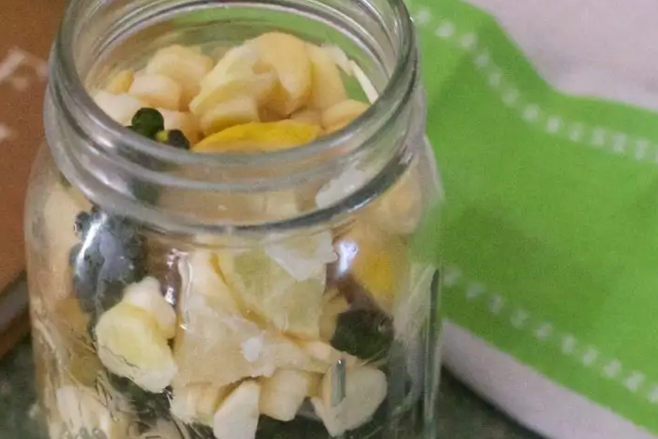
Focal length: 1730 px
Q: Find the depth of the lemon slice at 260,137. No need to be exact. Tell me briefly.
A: That's 33 centimeters.
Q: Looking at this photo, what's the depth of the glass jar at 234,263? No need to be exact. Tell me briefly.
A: The depth is 33 centimeters.
